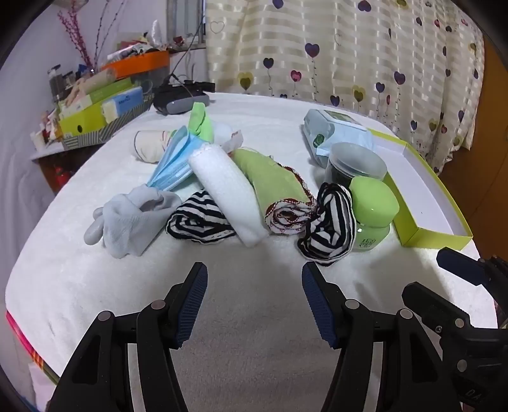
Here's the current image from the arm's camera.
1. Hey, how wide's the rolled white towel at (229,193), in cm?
Somewhere near 3.5 cm.
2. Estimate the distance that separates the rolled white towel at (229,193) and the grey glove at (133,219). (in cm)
Somewhere around 8.5 cm.
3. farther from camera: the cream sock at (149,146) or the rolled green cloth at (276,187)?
My answer is the cream sock.
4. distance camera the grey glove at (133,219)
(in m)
The camera is 0.141 m from the grey glove at (133,219).
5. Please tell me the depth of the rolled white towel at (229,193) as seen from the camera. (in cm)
Close to 16.5 cm.
